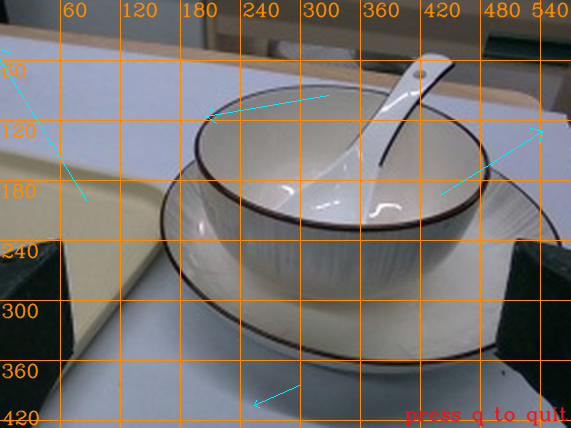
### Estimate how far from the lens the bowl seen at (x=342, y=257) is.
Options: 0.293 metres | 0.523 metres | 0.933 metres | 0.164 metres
0.164 metres

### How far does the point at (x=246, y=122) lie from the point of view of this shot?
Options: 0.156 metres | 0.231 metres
0.231 metres

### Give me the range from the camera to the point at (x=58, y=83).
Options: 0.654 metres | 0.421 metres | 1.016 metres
0.421 metres

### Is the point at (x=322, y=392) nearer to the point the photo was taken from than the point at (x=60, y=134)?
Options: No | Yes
Yes

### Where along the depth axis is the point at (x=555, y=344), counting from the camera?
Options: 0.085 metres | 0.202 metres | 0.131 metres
0.085 metres

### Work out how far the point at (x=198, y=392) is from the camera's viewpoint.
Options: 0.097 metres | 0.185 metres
0.185 metres

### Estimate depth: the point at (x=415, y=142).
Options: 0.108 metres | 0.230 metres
0.230 metres

